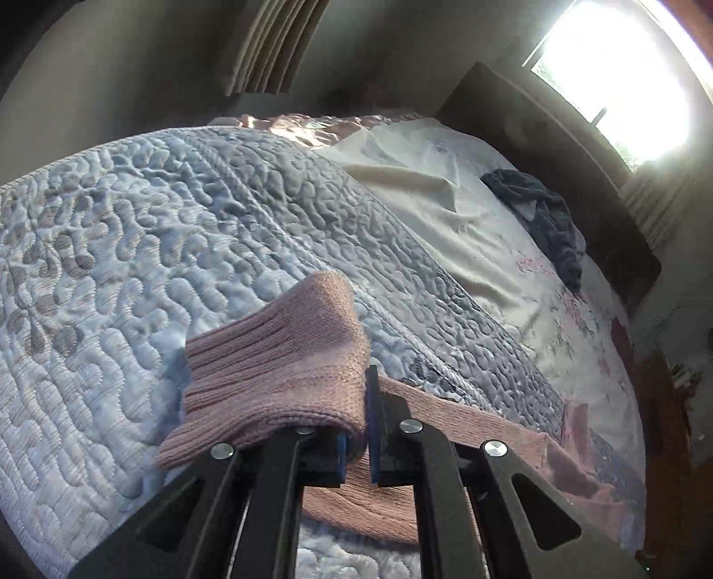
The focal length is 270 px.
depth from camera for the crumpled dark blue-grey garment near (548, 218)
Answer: 850 millimeters
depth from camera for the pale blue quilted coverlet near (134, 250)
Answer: 155 millimeters
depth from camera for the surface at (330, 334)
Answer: 132 millimeters
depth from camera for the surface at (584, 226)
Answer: 1133 millimeters
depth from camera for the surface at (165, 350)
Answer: 142 millimeters
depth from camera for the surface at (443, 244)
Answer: 424 millimeters
